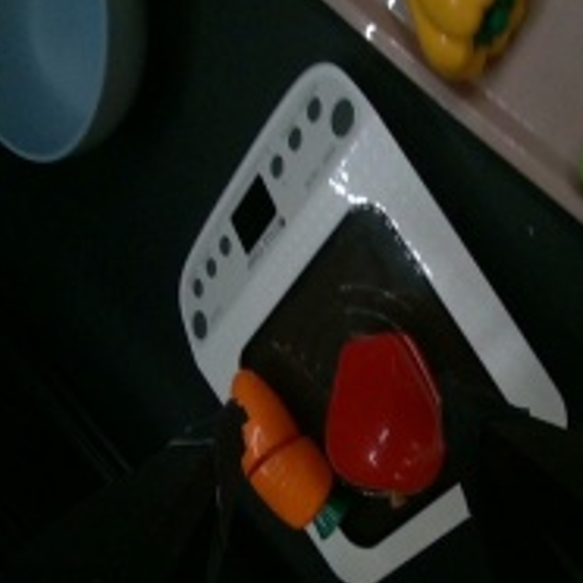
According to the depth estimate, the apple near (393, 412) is 21 cm from the camera.
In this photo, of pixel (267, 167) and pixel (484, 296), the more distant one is pixel (267, 167).
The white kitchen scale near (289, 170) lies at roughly 24 cm from the camera.
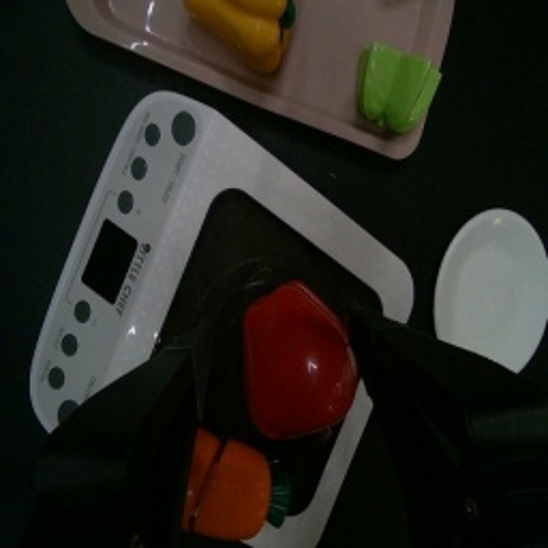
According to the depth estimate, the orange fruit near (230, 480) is 16 cm from the camera.
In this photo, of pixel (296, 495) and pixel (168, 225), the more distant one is pixel (296, 495).
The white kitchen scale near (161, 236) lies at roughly 16 cm from the camera.
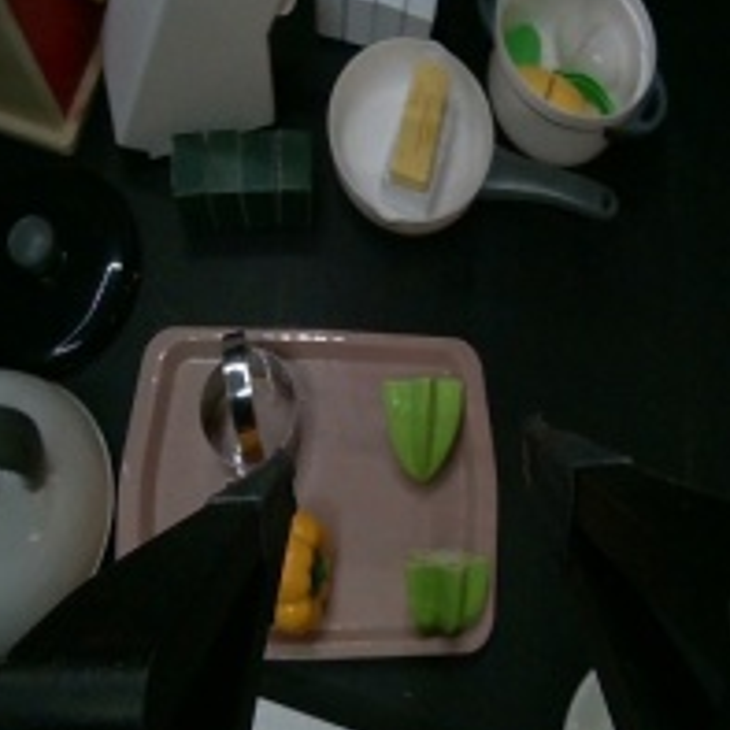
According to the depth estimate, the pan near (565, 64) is 46 cm from the camera.
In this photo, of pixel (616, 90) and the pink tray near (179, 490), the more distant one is pixel (616, 90).
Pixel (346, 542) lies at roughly 35 cm from the camera.
